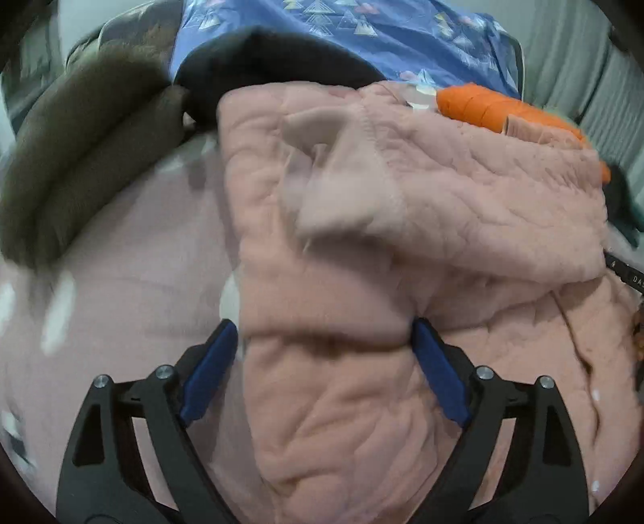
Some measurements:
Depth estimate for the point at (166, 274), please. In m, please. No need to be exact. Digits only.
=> 0.12
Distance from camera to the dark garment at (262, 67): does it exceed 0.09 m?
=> Yes.
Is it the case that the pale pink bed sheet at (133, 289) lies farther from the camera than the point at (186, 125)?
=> No.
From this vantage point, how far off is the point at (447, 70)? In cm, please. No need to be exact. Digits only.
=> 68
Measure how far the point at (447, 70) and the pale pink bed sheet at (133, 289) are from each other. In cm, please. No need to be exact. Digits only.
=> 112
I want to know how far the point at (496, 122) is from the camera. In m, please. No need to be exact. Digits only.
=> 0.29
